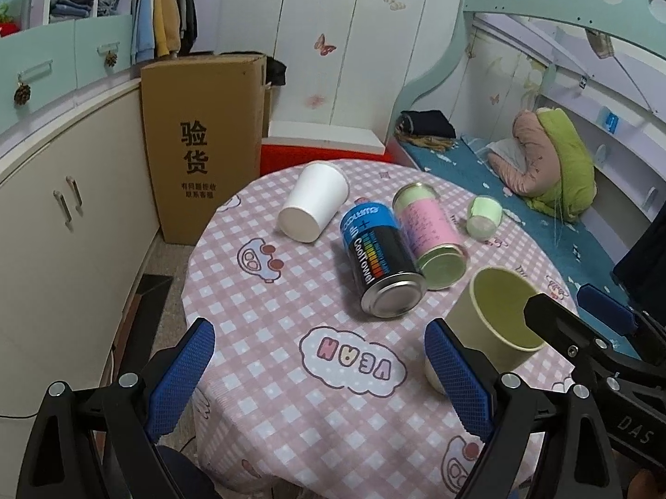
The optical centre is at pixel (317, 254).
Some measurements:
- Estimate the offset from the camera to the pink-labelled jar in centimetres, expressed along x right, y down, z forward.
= (11.7, -0.3, 27.8)
